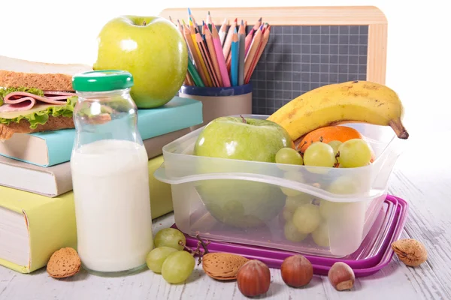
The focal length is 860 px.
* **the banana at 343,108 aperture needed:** 4 centimetres
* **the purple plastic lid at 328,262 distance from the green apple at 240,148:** 12 centimetres
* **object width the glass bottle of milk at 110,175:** 6 centimetres
